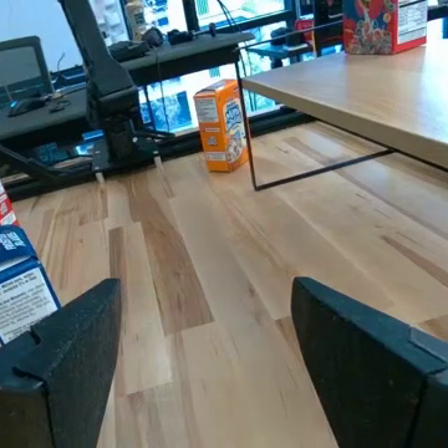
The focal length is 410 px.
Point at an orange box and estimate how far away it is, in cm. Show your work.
Pixel: (217, 100)
Edge pixels: (214, 84), (230, 171)
Apparent size = √((230 - 214)² + (171 - 84)²) = 88 px
Actual size ≈ 12.9 cm
Distance = focal length · actual size / apparent size = 410 · 12.9 / 88 = 60.1 cm
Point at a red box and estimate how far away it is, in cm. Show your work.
Pixel: (385, 24)
Edge pixels: (344, 27), (426, 27)
Apparent size = 426 - 344 = 82 px
Actual size ≈ 7.9 cm
Distance = focal length · actual size / apparent size = 410 · 7.9 / 82 = 39.5 cm
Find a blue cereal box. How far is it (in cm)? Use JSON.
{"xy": [11, 286], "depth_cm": 23.4}
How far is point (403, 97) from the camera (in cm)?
27.1
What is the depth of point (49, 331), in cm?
7.4
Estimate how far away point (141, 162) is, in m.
0.740
